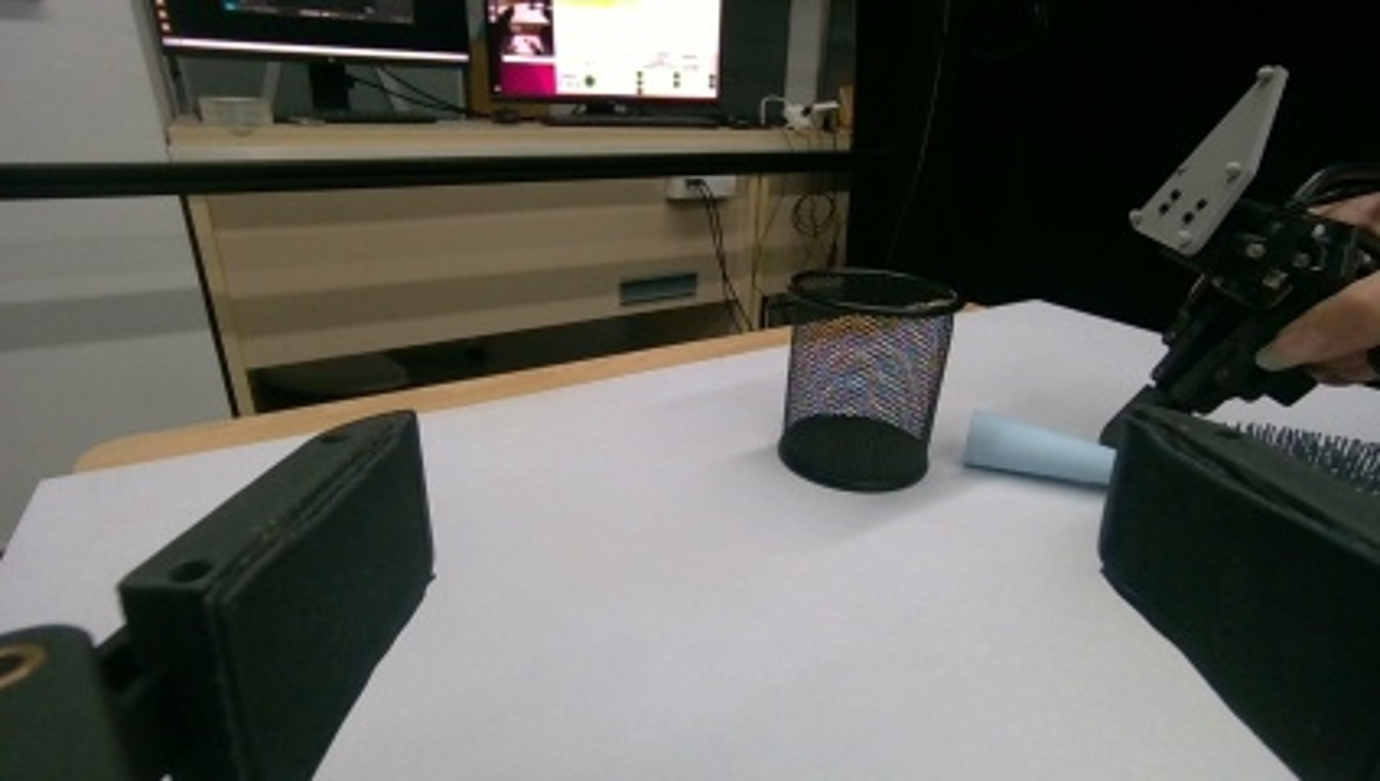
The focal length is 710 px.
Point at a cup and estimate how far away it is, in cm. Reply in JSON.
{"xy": [864, 382], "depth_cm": 34.8}
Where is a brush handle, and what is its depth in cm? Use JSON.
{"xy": [1039, 444], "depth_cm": 37.6}
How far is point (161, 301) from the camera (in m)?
1.161
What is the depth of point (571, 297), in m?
1.586
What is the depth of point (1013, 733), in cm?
22.5
